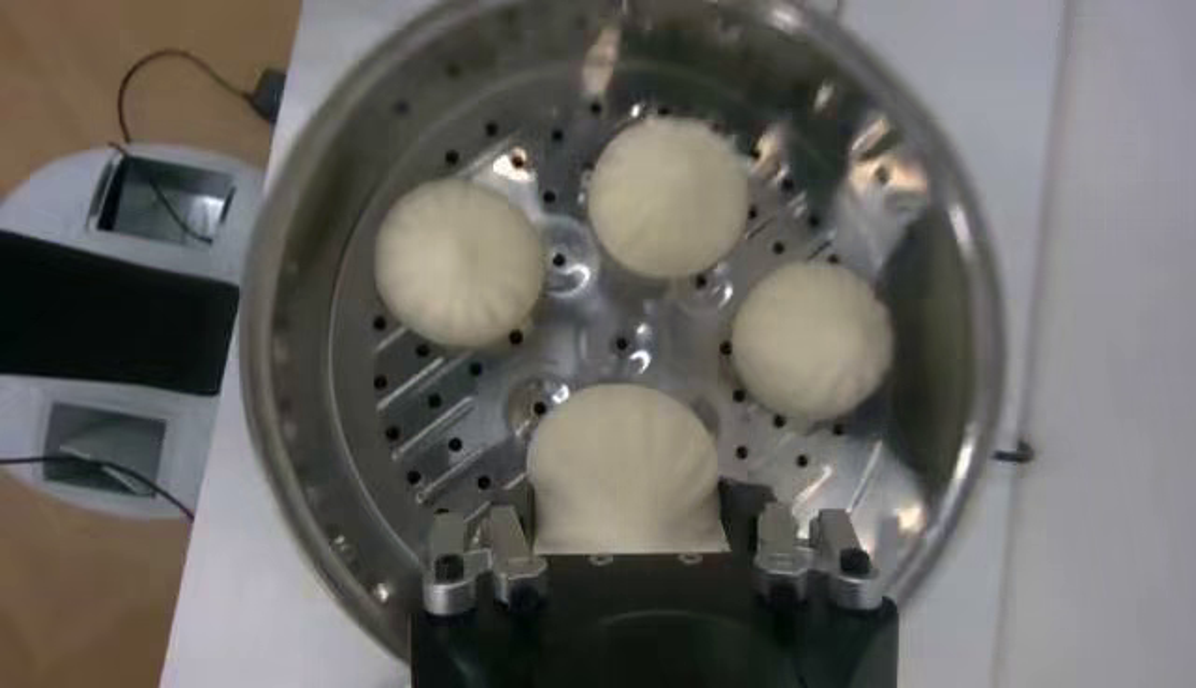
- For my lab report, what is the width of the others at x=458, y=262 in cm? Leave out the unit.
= 7.3
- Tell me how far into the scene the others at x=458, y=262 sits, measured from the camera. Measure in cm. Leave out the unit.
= 25.5
